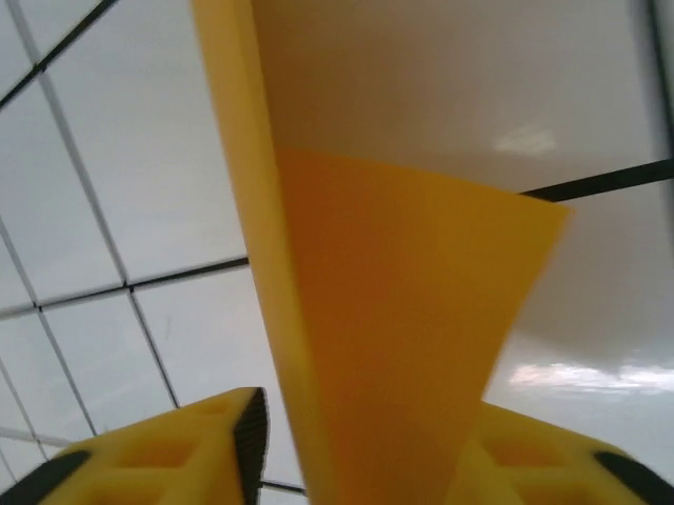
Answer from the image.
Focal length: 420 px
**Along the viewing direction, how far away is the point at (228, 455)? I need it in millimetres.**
About 65 millimetres

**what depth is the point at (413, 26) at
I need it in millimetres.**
About 98 millimetres

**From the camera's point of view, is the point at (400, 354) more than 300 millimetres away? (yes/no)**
No

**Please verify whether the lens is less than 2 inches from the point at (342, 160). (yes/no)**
No

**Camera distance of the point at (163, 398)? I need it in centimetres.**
About 20.7 centimetres

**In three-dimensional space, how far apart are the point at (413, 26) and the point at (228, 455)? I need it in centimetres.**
About 9.8 centimetres

